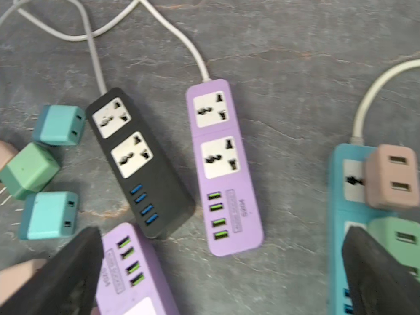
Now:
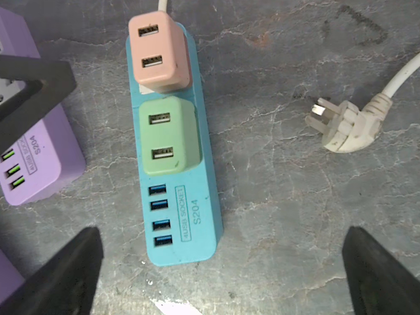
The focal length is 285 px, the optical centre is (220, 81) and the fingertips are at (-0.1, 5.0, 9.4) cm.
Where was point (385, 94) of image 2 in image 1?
out of view
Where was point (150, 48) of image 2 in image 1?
[399, 174]
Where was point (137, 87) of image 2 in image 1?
[342, 191]
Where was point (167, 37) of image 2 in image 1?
[414, 171]
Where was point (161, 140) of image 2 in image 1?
[408, 258]
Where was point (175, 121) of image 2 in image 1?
out of view
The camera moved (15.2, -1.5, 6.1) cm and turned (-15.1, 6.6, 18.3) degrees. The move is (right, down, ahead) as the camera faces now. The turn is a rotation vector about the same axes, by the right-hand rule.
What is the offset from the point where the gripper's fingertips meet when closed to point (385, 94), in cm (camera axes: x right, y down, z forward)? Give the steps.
In image 1: out of view, so can't triangulate
Depth by eye ~ 20.5 cm
Right of the camera ~ 11.8 cm
Down from the camera ~ 0.8 cm
Offset = (right, down, depth) - fingertips = (11.8, 0.8, 20.5) - (-0.1, 5.0, 9.4) = (11.9, -4.2, 11.1) cm
Between the fingers? no
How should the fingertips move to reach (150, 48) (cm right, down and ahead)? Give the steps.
In image 1: (399, 174)
Lens distortion: small
Without the rotation = (399, 174) rotated by (15.1, -6.6, -18.3) degrees = (360, 44)
Disparity in x = 360 - 150 = 210 px
Pixels from centre = 360 - 220 = 140 px
Depth = (focal length * move right - pixels from centre * move ahead) / disparity = (285 * 15.2 - 140 * 6.1) / 210 = (4332 - 854) / 210 = 3478 / 210 = 16.6 cm
Right of the camera = (x - centre x) * depth / focal length = (150 - 220) * 16.6 / 285 = -4.1 cm
Down from the camera = (y - centre y) * depth / focal length = (48 - 81) * 16.6 / 285 = -1.9 cm
Offset = (right, down, depth) - fingertips = (-4.1, -1.9, 16.6) - (-0.1, 5.0, 9.4) = (-4.0, -6.9, 7.2) cm
Between the fingers? no
